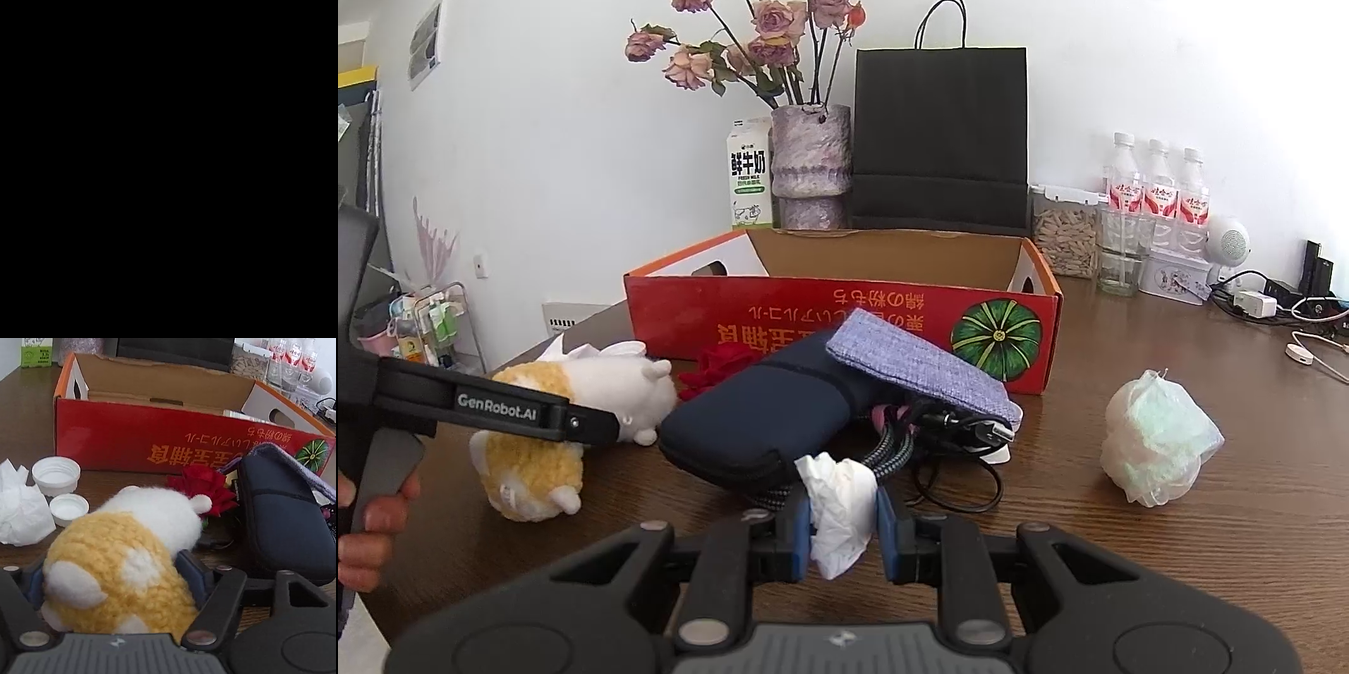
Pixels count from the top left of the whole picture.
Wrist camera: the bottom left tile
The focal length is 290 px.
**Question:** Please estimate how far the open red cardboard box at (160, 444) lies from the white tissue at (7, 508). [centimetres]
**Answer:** The distance is about 15 cm.

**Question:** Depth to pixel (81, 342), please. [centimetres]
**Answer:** Depth: 53 cm.

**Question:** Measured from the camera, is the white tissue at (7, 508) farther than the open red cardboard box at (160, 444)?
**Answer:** No.

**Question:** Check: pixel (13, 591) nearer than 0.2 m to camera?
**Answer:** Yes.

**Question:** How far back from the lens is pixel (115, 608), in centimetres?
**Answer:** The depth is 11 cm.

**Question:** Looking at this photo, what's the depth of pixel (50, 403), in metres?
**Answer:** Estimated at 0.39 m.

